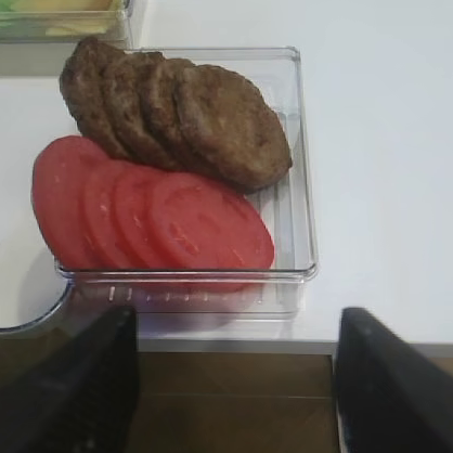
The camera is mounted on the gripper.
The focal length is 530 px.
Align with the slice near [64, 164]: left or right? left
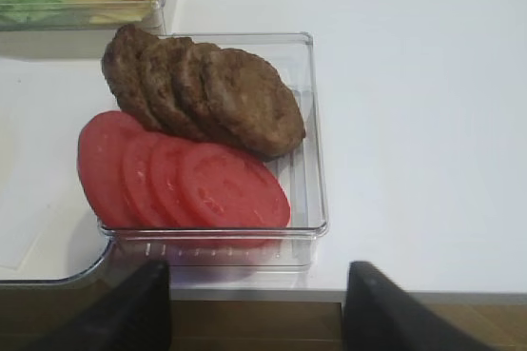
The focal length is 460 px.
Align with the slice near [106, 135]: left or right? left
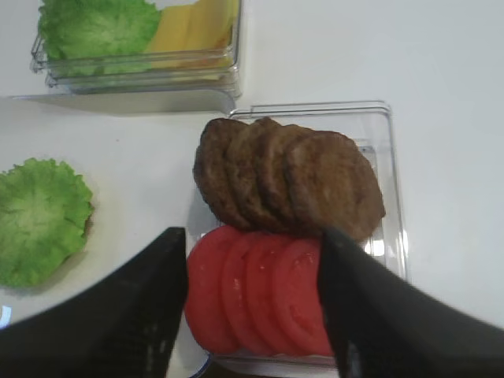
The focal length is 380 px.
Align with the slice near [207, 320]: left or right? left
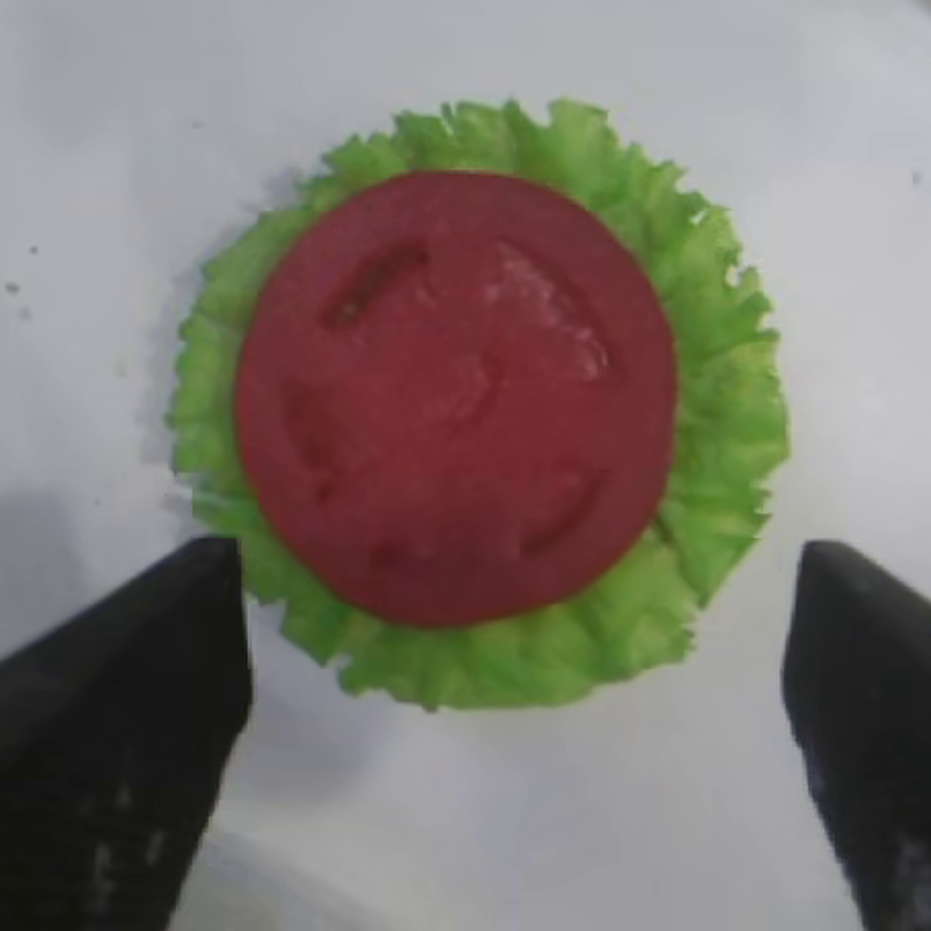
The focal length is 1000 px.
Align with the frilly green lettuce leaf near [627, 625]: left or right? right
